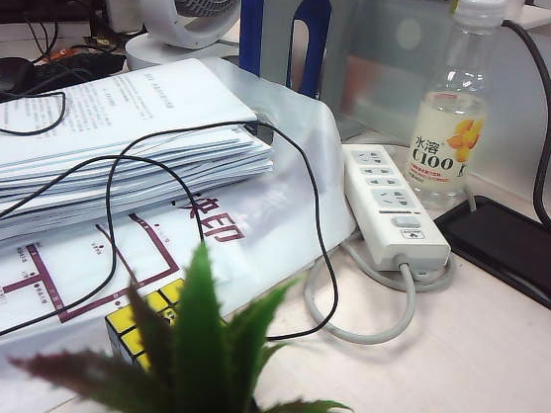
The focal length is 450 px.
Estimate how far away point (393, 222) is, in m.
0.39
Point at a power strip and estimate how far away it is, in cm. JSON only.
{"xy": [400, 231], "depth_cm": 37.9}
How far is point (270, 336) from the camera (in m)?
0.34
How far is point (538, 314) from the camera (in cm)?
36.9
